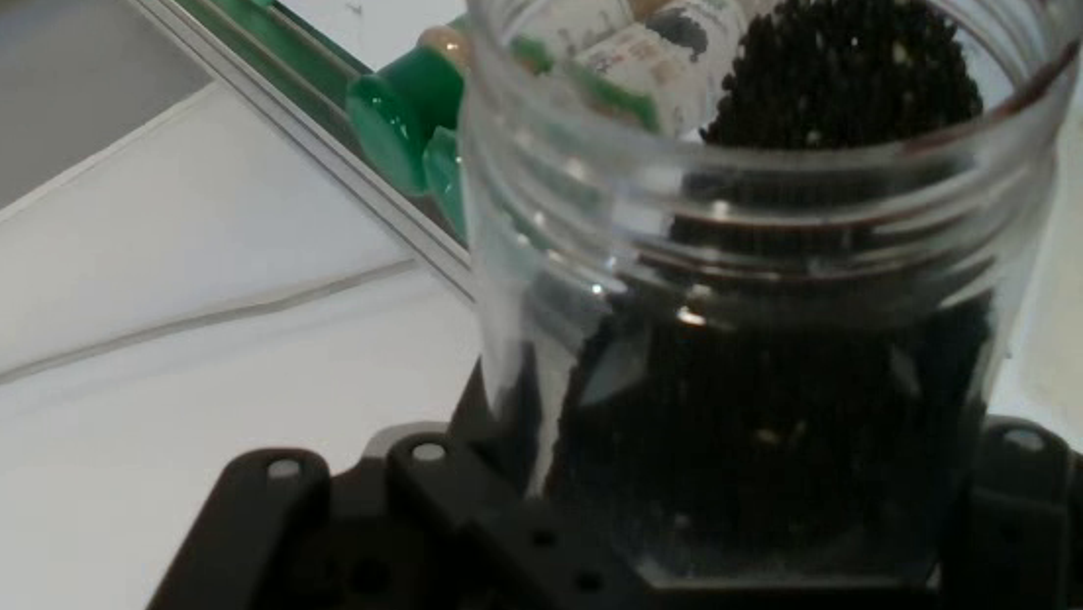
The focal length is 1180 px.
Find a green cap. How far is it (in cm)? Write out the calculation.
Pixel: (401, 102)
Opposite edges: (375, 166), (427, 50)
Size in the image = √((427 - 375)² + (166 - 50)²) = 127 px
Real size ≈ 3.6 cm
Depth = focal length × real size / size in the image = 1180 × 3.6 / 127 = 33.4 cm
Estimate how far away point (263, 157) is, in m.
0.876
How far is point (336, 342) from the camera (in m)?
0.751
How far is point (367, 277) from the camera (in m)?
0.780
